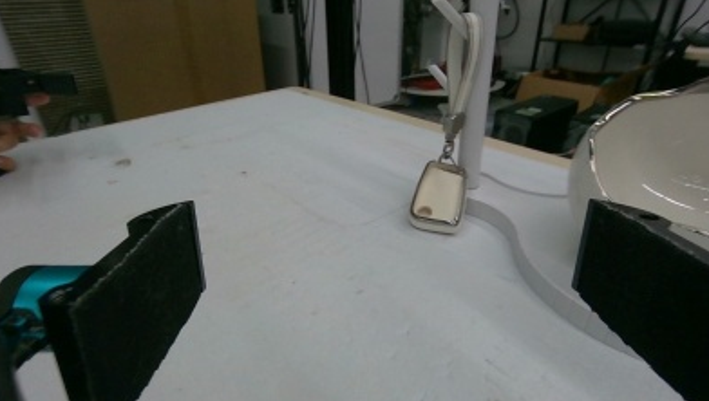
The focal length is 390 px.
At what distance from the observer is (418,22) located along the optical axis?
283.4 cm

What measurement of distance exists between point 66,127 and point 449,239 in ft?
7.631

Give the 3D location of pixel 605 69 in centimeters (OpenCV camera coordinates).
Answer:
(162.6, -85.3, 257.7)

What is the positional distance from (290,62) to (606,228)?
224.1 centimetres

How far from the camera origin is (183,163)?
0.446m

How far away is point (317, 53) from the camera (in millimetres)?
1930

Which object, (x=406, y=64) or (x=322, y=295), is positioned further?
(x=406, y=64)

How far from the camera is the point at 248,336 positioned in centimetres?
21.9

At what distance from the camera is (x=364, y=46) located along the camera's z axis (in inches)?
95.71

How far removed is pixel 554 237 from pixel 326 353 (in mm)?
175

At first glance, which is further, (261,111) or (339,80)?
(339,80)

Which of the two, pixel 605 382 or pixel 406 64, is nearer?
pixel 605 382

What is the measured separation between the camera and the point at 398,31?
2526 mm

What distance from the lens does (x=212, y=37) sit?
1801mm

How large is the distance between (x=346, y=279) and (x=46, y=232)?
0.864 ft

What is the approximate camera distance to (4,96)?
0.404 m

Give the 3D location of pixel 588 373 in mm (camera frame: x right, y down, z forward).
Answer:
(114, 85, 194)
